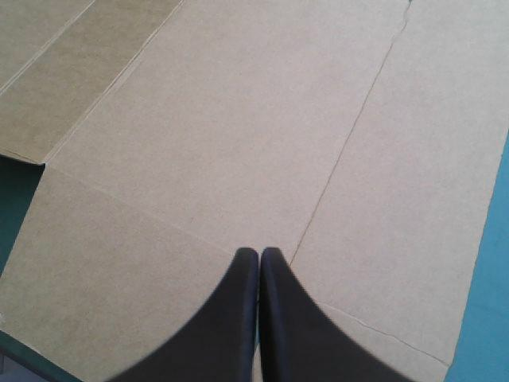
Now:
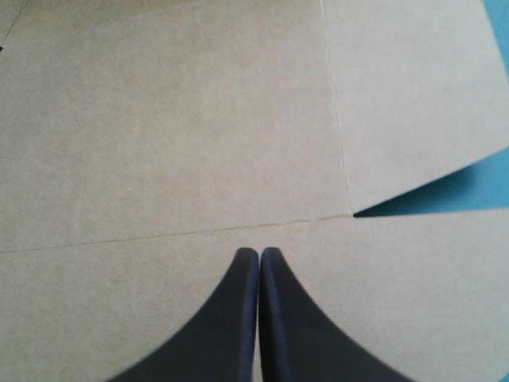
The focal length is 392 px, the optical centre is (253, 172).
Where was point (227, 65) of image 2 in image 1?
[188, 87]
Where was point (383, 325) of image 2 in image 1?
hidden
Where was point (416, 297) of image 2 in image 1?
[371, 308]
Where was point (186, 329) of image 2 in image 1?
on the gripper
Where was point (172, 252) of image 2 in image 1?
[133, 274]
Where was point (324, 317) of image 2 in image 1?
on the gripper
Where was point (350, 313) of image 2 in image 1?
hidden
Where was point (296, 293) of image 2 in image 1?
on the gripper
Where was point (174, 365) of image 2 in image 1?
on the gripper
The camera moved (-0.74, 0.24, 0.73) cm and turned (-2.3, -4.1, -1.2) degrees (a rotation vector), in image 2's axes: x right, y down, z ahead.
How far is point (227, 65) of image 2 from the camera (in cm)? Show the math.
Match in image 1: (188, 87)
Lens distortion: small
Without the rotation = (188, 87) rotated by (2.3, 4.1, 1.2) degrees = (218, 70)
Shift in x = 218 − 227 = -9 px, too small to triangulate
Depth ≈ 30.7 cm
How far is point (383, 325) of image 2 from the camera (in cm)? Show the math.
Match in image 1: hidden, so can't triangulate
Depth ≈ 21.5 cm
